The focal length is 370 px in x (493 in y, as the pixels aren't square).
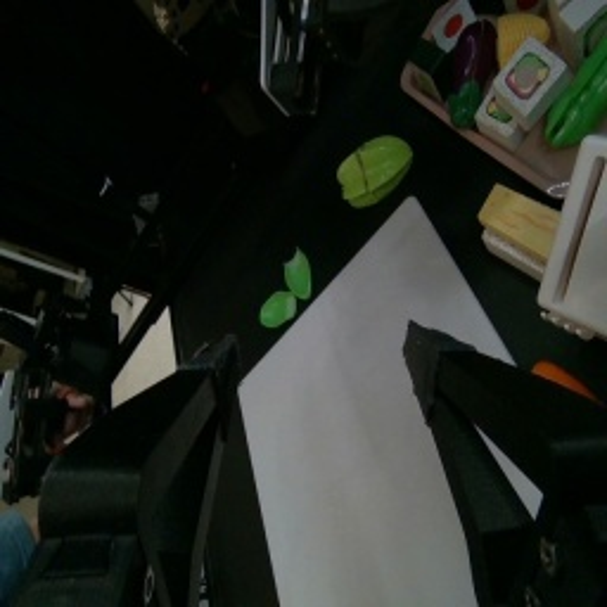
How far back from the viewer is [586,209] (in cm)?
21.0

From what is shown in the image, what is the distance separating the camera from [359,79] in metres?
0.475

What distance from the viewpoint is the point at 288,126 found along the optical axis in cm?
53.6

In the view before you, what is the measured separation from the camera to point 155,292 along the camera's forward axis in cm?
63.3

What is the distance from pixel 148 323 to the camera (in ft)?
2.148

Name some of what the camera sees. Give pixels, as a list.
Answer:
- white board [392,392]

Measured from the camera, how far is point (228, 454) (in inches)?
17.21

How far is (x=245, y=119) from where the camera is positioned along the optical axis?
1.871 feet

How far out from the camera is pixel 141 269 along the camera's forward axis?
0.637 metres
